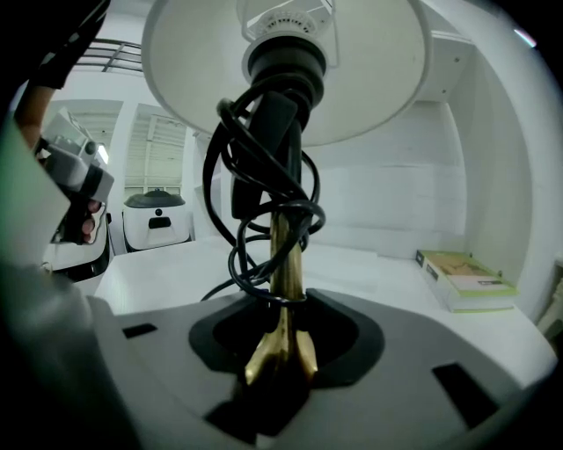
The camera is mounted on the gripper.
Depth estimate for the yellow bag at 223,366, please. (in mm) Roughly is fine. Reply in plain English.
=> I'd need a view that shows the yellow bag, and this one doesn't.
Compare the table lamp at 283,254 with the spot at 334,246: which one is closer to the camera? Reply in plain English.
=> Of the table lamp at 283,254 and the spot at 334,246, nearest the camera position is the table lamp at 283,254.
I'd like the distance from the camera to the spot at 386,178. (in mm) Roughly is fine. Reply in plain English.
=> Looking through the camera, the spot at 386,178 is about 328 millimeters away.
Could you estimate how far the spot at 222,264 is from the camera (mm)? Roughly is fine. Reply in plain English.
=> The spot at 222,264 lies at roughly 310 millimeters from the camera.
